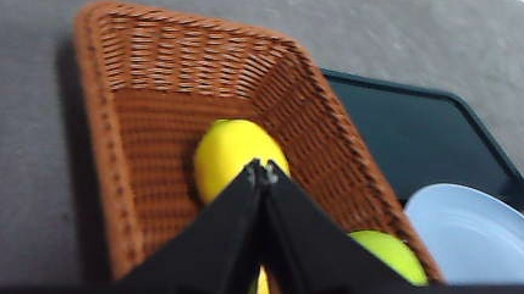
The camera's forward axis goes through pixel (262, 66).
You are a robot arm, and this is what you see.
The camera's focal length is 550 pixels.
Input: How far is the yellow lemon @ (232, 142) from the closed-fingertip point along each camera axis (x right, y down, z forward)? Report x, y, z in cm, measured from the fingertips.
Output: (-1.8, 2.0, 20.7)
